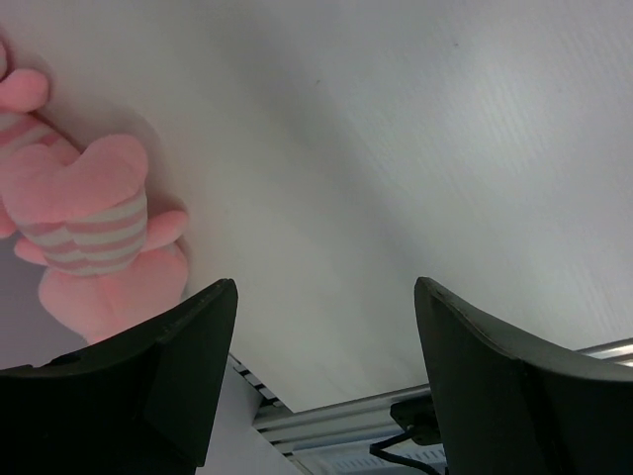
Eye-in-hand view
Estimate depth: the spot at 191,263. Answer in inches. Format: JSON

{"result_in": 14.9}

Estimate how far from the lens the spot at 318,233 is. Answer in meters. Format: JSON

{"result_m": 0.321}

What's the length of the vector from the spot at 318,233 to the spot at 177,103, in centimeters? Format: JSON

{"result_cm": 14.6}

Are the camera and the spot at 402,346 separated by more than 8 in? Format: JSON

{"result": true}

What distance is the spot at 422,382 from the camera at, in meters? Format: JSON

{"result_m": 0.397}

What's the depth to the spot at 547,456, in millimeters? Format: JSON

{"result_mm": 64}

